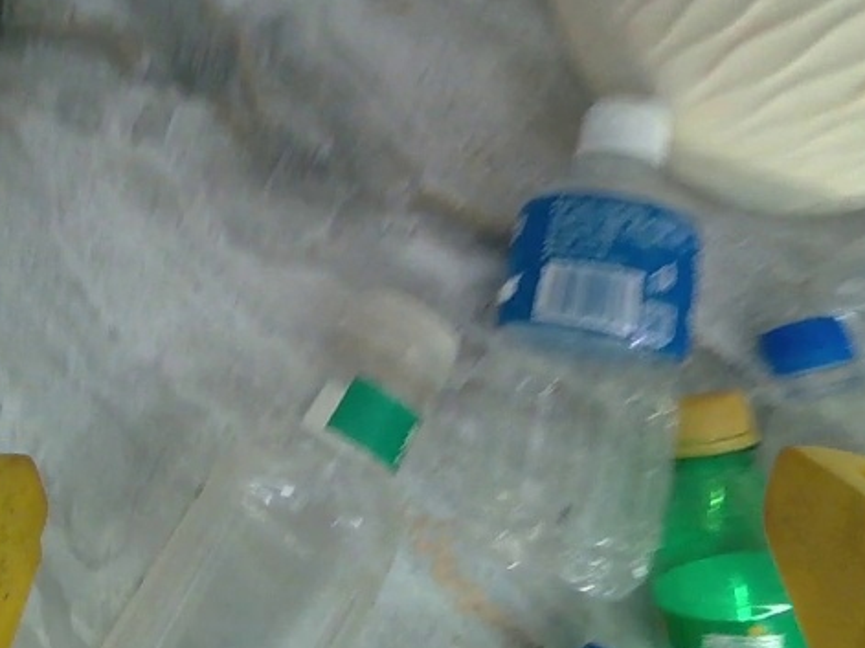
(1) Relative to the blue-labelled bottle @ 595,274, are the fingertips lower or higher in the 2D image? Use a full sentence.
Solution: In the 2D image, the fingertips appear lower than the blue-labelled bottle @ 595,274.
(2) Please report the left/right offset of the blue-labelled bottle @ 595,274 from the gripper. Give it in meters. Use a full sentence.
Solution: Laterally, the blue-labelled bottle @ 595,274 lies away from the gripper tips by 0.061 meters to the right.
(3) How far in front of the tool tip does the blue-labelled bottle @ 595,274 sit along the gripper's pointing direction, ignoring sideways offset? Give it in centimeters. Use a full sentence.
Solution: Measured along the approach axis, the fingertips are short of the blue-labelled bottle @ 595,274 by 12.6 centimeters.
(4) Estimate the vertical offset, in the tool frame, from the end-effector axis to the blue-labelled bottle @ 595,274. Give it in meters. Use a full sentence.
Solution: In the gripper's own frame, the vertical correction needed to align with the blue-labelled bottle @ 595,274 is 0.039 meters down.
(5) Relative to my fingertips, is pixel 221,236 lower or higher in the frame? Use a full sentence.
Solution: In the frame, pixel 221,236 appears higher than the fingertips.
